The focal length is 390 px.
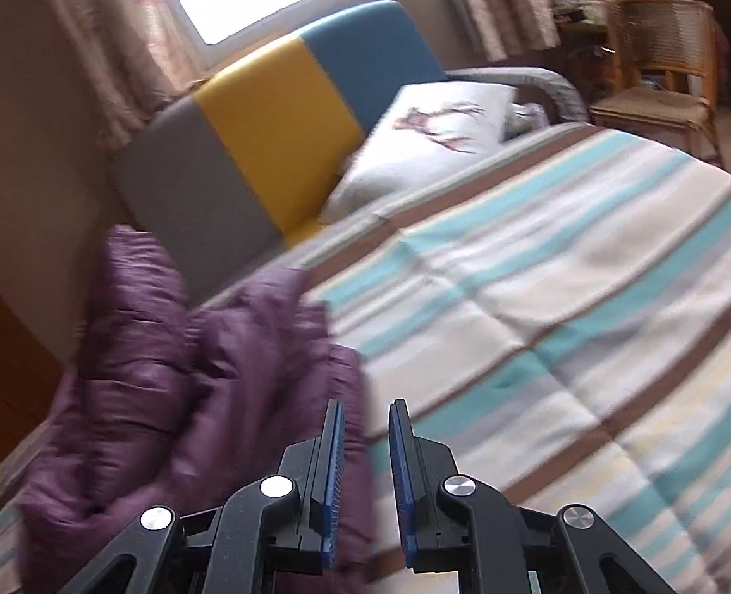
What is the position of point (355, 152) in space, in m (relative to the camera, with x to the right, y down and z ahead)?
(-0.030, -0.451, 1.154)

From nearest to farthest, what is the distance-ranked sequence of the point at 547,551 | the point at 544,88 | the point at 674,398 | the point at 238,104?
the point at 547,551
the point at 674,398
the point at 544,88
the point at 238,104

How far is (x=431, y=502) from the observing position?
74mm

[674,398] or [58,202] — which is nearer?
[674,398]

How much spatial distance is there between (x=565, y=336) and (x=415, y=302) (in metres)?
0.142

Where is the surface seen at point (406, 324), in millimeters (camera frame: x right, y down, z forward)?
(35, 24, 330)

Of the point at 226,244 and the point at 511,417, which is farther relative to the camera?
the point at 226,244

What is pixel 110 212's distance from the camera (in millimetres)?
1271

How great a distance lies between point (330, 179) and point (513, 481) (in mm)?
1095

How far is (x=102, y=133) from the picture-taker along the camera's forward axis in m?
1.038

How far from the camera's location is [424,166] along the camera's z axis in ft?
2.438

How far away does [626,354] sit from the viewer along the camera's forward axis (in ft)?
0.680

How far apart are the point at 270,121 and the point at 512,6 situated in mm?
1070

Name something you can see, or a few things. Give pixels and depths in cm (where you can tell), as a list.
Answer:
- purple jacket (188, 400)
- wicker chair (662, 65)
- bed cover (586, 337): 23.3 cm
- white pillow (428, 141): 78.0 cm

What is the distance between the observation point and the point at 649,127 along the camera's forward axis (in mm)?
804

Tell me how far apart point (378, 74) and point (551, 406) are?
118.8 cm

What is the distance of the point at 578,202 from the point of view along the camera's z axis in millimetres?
354

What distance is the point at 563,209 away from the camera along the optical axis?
358 mm
